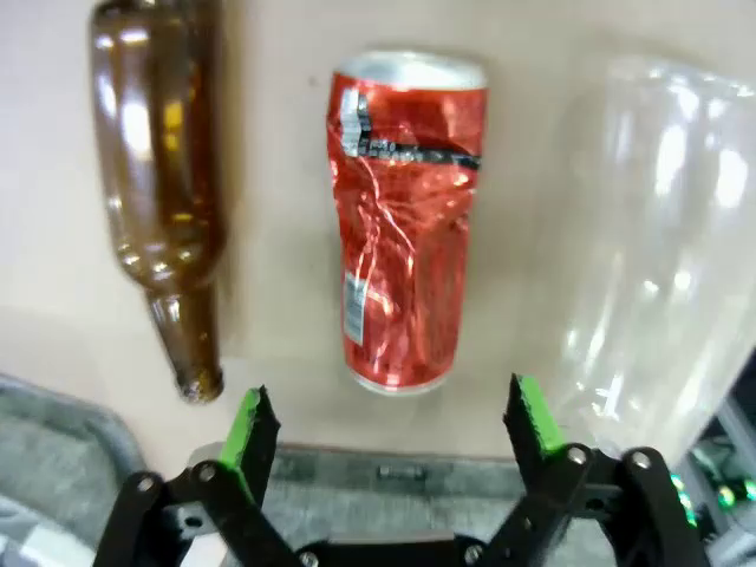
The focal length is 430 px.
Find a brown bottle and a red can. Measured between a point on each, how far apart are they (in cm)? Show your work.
Brown bottle: at (154, 50), depth ~ 11.5 cm
Red can: at (405, 109), depth ~ 11.9 cm
Gap in the image plane ~ 8.8 cm
Depth gap = 11.9 - 11.5 = 0.4 cm
Total distance = sqrt(gap in the image plane**2 + depth gap**2) = sqrt(8.8**2 + 0.4**2) = 8.8 cm
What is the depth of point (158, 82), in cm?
12.3
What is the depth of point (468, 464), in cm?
27.1
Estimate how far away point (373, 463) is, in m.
0.269
